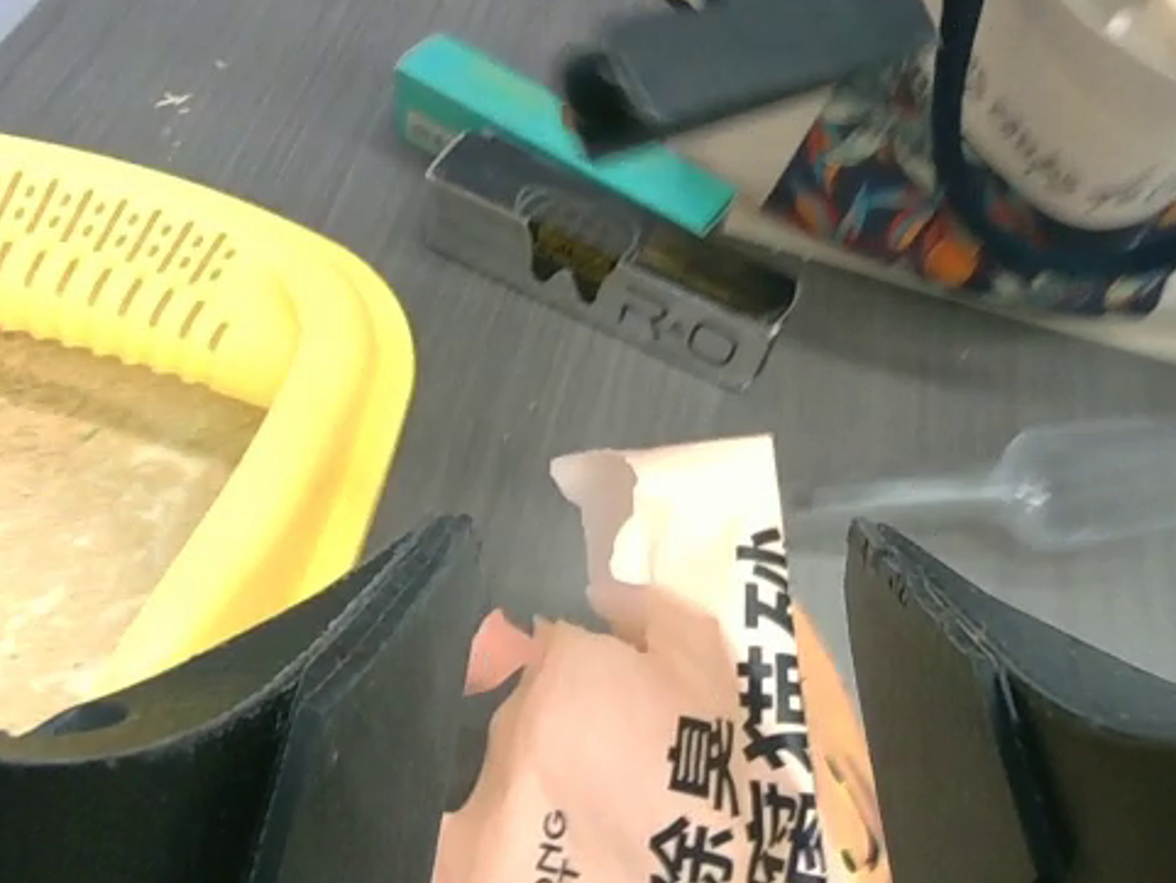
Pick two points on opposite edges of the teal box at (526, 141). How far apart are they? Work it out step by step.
True size ≈ 18.3 cm
Edges: (397, 77), (708, 233)
Size in the image = √((708 − 397)² + (233 − 77)²) = 348 px
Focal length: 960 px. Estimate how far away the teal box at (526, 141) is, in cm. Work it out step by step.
Distance from the camera = focal length × true size ÷ size in the image = 960 × 18.3 ÷ 348 = 50.5 cm
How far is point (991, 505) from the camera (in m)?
0.449
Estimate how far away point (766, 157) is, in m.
0.498
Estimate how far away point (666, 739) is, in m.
0.248
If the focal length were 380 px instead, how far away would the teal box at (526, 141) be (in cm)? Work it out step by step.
Distance from the camera = focal length × true size ÷ size in the image = 380 × 18.3 ÷ 348 = 20.0 cm
